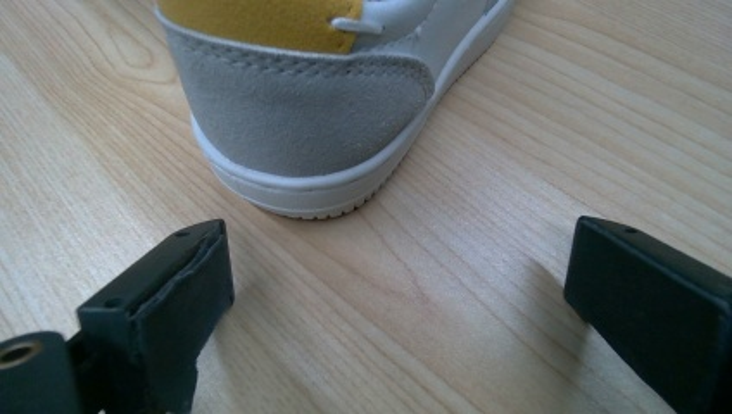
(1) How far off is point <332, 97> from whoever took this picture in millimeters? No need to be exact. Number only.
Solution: 75
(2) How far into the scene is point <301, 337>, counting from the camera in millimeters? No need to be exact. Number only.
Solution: 95
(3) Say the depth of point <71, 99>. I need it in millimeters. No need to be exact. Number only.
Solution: 131
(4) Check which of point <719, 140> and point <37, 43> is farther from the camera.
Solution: point <37, 43>
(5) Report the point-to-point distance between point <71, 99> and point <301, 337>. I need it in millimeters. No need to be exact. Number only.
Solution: 118
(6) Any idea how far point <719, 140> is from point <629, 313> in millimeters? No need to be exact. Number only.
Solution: 96
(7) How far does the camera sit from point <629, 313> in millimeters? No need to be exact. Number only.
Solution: 70
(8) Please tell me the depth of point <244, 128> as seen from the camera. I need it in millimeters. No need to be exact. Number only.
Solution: 80
